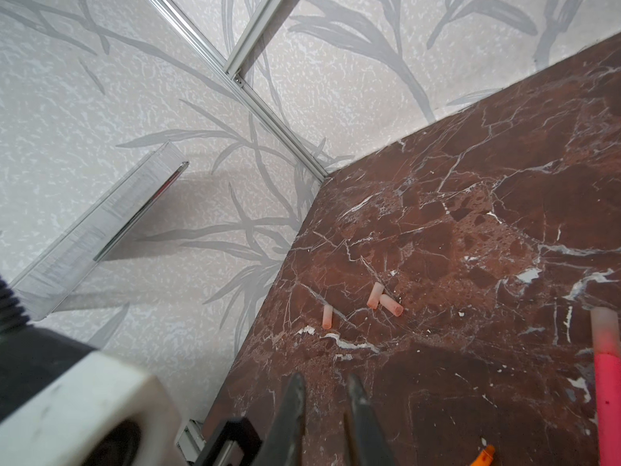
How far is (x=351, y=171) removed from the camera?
737 millimetres

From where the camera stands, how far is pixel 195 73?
0.71 m

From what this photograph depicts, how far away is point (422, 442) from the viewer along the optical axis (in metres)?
0.25

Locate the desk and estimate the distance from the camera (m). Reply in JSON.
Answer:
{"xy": [523, 161], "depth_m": 0.351}

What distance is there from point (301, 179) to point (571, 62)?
25.82 inches

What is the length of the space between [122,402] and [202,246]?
64.9cm

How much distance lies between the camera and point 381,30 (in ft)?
1.72

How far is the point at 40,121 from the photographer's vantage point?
1.720ft

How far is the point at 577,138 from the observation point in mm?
314

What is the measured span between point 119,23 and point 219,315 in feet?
2.23

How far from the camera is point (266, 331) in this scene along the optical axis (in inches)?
22.86

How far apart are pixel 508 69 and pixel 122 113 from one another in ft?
2.62

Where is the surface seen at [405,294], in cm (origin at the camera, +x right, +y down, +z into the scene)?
(13.6, 8.3, 36.8)

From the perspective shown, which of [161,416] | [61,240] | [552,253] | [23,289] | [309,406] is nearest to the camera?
[161,416]

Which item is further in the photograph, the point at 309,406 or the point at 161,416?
the point at 309,406

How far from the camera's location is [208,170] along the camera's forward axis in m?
0.70

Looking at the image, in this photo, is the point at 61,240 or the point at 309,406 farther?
the point at 61,240

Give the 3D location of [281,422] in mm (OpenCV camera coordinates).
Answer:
(-8, 48, 71)
